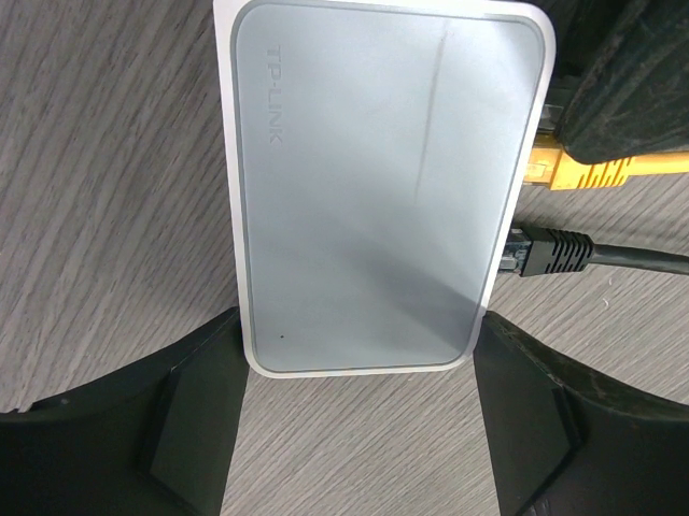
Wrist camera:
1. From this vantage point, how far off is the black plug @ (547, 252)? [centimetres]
13.3 cm.
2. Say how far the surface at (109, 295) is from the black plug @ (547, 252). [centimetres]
13.2 cm.
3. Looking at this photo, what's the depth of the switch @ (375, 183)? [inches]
4.2 in.
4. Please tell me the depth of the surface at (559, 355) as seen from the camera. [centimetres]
9.9 cm.
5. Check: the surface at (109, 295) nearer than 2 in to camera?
No.
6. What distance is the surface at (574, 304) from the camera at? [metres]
0.167 m.
